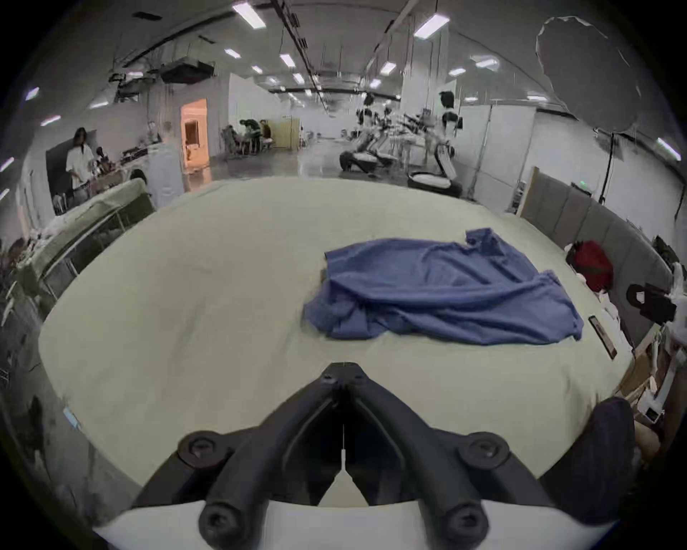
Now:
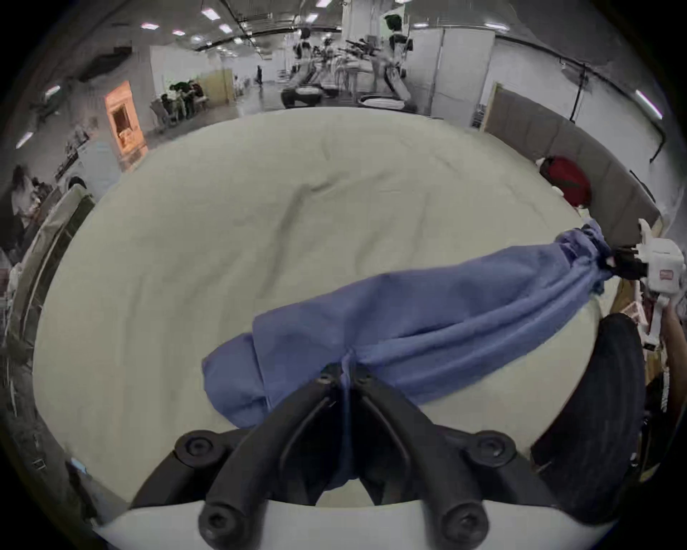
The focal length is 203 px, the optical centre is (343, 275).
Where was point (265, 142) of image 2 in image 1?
[323, 215]
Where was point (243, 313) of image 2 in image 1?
[291, 364]
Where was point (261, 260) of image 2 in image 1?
[311, 329]
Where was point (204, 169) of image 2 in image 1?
[269, 227]
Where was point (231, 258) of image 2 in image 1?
[287, 320]
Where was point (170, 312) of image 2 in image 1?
[229, 345]
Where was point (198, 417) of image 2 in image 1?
[235, 428]
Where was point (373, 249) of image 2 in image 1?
[396, 337]
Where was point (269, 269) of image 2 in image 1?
[316, 337]
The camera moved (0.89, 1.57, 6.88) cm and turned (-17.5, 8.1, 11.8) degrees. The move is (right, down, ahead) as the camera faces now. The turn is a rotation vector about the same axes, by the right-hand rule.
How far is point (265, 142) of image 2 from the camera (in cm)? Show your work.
Same point in image 1: (323, 215)
Lens distortion: too large to triangulate
Estimated depth ≈ 38.7 cm
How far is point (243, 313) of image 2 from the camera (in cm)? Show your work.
Same point in image 1: (291, 364)
Lens distortion: too large to triangulate
Estimated depth ≈ 15.4 cm
